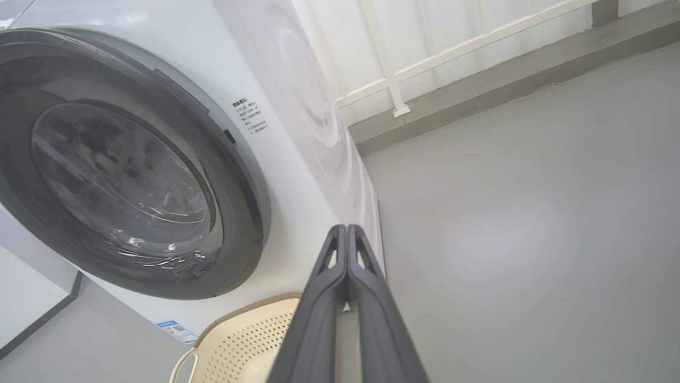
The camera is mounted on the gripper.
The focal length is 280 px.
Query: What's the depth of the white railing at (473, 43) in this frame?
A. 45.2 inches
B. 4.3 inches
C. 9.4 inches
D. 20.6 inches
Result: A. 45.2 inches
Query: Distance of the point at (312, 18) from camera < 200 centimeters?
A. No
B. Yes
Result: B. Yes
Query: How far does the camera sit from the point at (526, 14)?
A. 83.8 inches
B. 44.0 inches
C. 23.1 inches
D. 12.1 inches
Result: B. 44.0 inches
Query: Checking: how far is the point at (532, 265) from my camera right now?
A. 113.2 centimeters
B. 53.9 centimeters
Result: B. 53.9 centimeters
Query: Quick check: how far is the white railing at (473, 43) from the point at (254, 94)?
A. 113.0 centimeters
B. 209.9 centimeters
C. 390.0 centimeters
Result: A. 113.0 centimeters
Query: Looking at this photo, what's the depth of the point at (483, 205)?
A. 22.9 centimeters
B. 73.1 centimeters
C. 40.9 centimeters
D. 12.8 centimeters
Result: B. 73.1 centimeters
